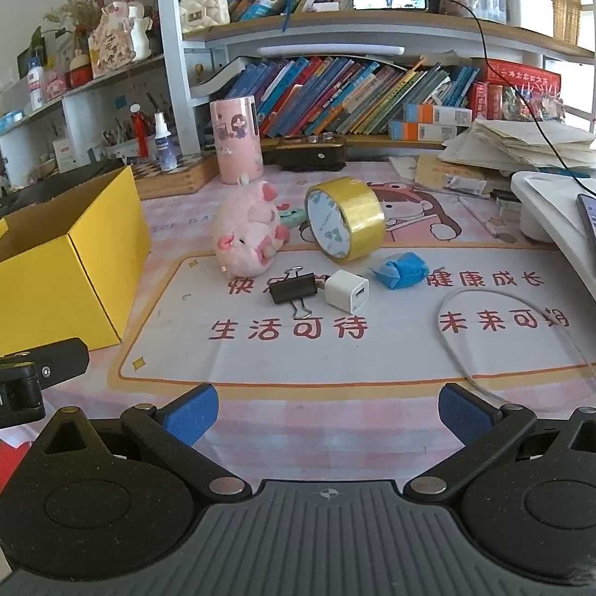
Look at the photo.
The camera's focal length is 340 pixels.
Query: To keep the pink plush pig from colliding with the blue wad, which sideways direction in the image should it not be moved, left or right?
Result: right
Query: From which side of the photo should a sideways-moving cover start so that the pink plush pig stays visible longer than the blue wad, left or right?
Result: right
